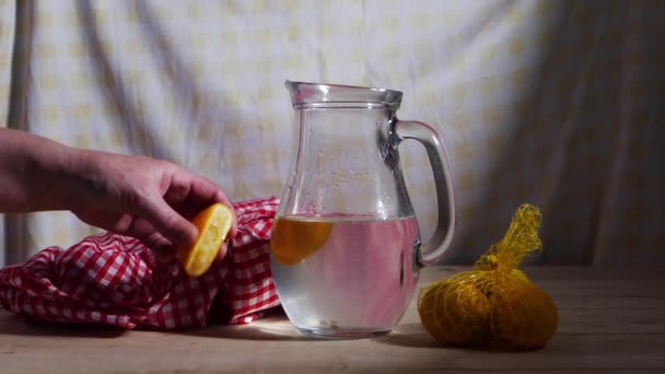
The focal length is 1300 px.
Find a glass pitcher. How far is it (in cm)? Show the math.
Pixel: (353, 212)
Endpoints: (347, 337), (360, 88)
Span in the image = √((360 - 347)² + (337 - 88)²) = 249 px
Actual span ≈ 21.4 cm
Distance from the camera = focal length × actual span / span in the image = 1300 × 21.4 / 249 = 111.7 cm
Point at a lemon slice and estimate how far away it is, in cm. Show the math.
Pixel: (206, 240)
Endpoints: (188, 275), (223, 205)
Span in the image = √((223 - 188)² + (275 - 205)²) = 78 px
Actual span ≈ 6.8 cm
Distance from the camera = focal length × actual span / span in the image = 1300 × 6.8 / 78 = 113.3 cm
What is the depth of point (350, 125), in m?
1.13
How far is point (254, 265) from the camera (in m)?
1.22
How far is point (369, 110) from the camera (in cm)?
112.8
